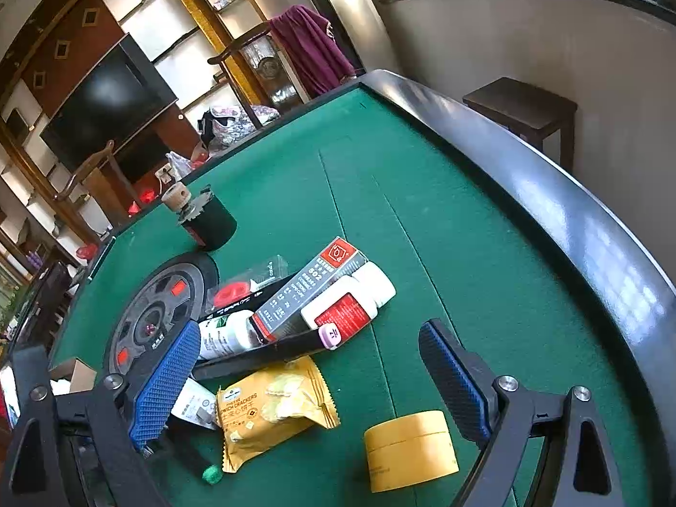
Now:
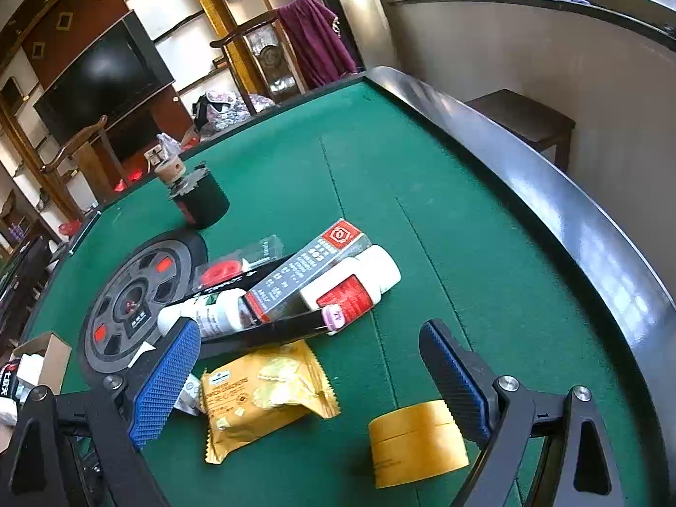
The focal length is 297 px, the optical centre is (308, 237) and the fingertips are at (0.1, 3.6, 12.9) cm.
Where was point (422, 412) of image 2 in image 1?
[411, 423]
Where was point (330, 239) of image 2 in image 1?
[328, 258]
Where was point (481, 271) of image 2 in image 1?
[477, 280]
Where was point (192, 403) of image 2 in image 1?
[208, 418]
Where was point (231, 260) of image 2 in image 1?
[240, 281]
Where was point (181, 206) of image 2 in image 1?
[190, 230]
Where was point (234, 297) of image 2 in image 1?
[242, 318]
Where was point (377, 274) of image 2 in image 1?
[372, 291]
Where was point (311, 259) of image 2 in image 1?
[310, 279]
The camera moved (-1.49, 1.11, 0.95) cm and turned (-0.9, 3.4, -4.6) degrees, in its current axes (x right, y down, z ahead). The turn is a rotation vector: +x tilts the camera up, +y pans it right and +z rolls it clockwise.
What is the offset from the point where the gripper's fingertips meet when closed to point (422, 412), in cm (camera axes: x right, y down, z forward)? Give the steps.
Same point in image 1: (411, 423)
Lens distortion: too large to triangulate
Estimated depth: about 10.0 cm
Right of the camera: about 4.7 cm
Down from the camera: about 7.2 cm
Offset = (right, down, depth) - fingertips = (4.7, 7.2, 10.0) - (0.1, 3.6, 12.9) = (4.6, 3.6, -2.9) cm
Would the fingertips close on that exact spot? no
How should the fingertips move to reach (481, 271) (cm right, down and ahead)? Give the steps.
Same point in image 1: (477, 280)
Lens distortion: too large to triangulate
Estimated depth: about 16.9 cm
Right of the camera: about 11.3 cm
Down from the camera: about 2.2 cm
Offset = (right, down, depth) - fingertips = (11.3, 2.2, 16.9) - (0.1, 3.6, 12.9) = (11.2, -1.4, 4.0) cm
Would the fingertips close on that exact spot? no
